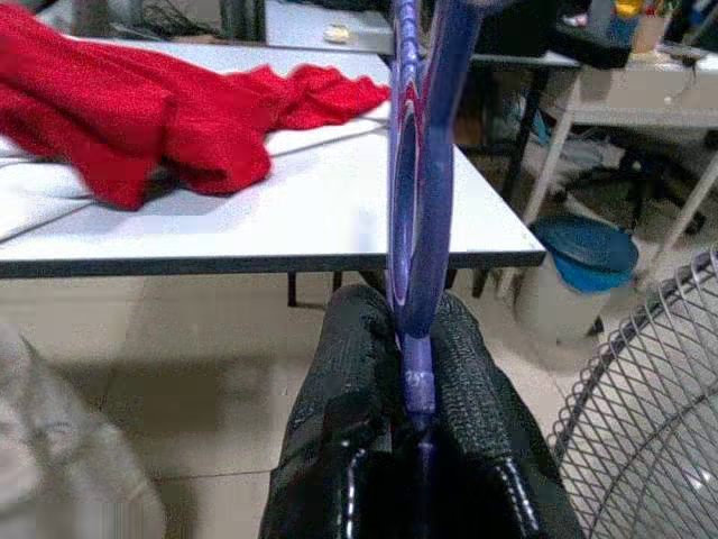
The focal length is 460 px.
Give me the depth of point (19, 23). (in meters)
0.331
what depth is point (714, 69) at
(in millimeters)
1085
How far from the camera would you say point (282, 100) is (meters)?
0.507
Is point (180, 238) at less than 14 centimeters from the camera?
No
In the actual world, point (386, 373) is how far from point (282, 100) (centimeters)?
49.6
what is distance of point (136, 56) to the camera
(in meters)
0.394
